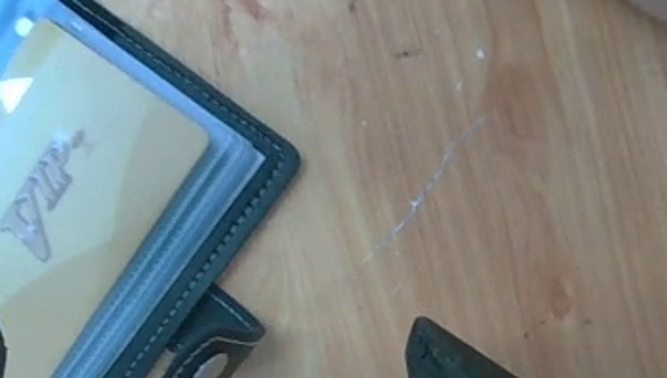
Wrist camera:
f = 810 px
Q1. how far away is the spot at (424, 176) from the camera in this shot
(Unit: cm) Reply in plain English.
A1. Measured from the camera, the spot at (424, 176) is 20.9 centimeters away.

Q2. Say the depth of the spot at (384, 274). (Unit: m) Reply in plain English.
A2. The distance from the camera to the spot at (384, 274) is 0.210 meters.

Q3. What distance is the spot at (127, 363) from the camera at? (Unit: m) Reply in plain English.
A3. From where the picture was taken, the spot at (127, 363) is about 0.202 meters away.

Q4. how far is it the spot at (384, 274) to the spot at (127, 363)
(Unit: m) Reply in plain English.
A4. Between the spot at (384, 274) and the spot at (127, 363), the distance is 0.070 meters.

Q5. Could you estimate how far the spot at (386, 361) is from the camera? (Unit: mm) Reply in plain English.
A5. The range from the camera to the spot at (386, 361) is 211 millimeters.

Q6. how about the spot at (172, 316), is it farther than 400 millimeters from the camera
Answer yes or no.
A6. no

